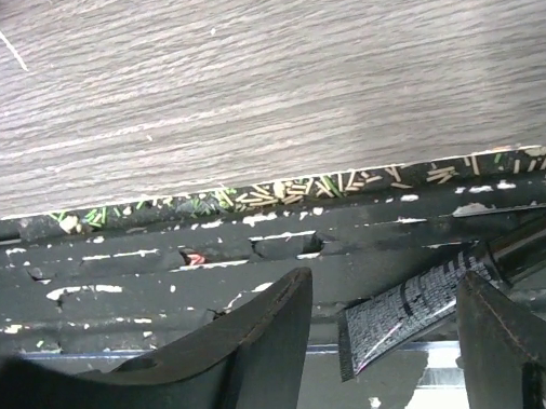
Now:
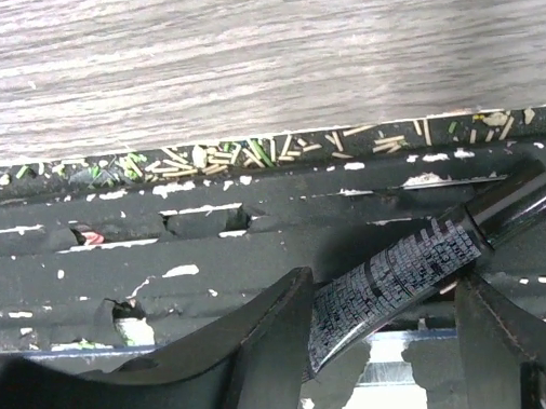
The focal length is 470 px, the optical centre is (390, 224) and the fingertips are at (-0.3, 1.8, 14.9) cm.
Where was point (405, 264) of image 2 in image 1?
[434, 291]
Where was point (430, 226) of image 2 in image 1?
[457, 259]
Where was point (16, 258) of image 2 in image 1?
[139, 275]
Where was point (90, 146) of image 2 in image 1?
[193, 185]
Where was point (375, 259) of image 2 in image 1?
[409, 283]
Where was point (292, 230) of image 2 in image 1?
[358, 253]
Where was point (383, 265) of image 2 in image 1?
[416, 289]
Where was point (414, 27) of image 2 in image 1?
[457, 77]
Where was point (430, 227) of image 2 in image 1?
[457, 260]
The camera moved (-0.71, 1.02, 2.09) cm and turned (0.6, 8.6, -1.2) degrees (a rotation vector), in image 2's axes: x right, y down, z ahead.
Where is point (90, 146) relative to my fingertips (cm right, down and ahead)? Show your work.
Same point in image 1: (193, 185)
Lens distortion: small
Corrected for the turn = (193, 185) rotated by (-0.6, -8.6, 1.2) degrees = (105, 182)
Parallax in y = 182 - 146 = 36 px
Pixels from centre = 182 - 224 = -42 px
Depth = (focal length * move down - pixels from centre * move ahead) / parallax = (470 * 1.02 - (-42) * 2.09) / 36 = (479.4 - (-87.78)) / 36 = 567.18 / 36 = 15.8 cm
Right of the camera = (x - centre x) * depth / focal length = (90 - 390) * 15.8 / 470 = -10.1 cm
Down from the camera = (y - centre y) * depth / focal length = (146 - 224) * 15.8 / 470 = -2.6 cm
From the fingertips = (right, down, depth) - fingertips = (-10.1, -2.6, 15.8) - (-0.3, 1.8, 14.9) = (-9.8, -4.4, 0.9) cm
Is that point where the fingertips would close? no
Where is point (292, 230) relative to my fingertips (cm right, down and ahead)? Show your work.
Same point in image 1: (358, 253)
Lens distortion: small
Corrected for the turn = (358, 253) rotated by (-0.6, -8.6, 1.2) degrees = (285, 257)
Parallax in y = 257 - 230 = 27 px
Pixels from centre = 257 - 224 = 33 px
Depth = (focal length * move down - pixels from centre * move ahead) / parallax = (470 * 1.02 - 33 * 2.09) / 27 = (479.4 - 68.97) / 27 = 410.43 / 27 = 15.2 cm
Right of the camera = (x - centre x) * depth / focal length = (292 - 390) * 15.2 / 470 = -3.2 cm
Down from the camera = (y - centre y) * depth / focal length = (230 - 224) * 15.2 / 470 = 0.2 cm
From the fingertips = (right, down, depth) - fingertips = (-3.2, 0.2, 15.2) - (-0.3, 1.8, 14.9) = (-2.9, -1.6, 0.3) cm
Is that point where the fingertips would close? maybe
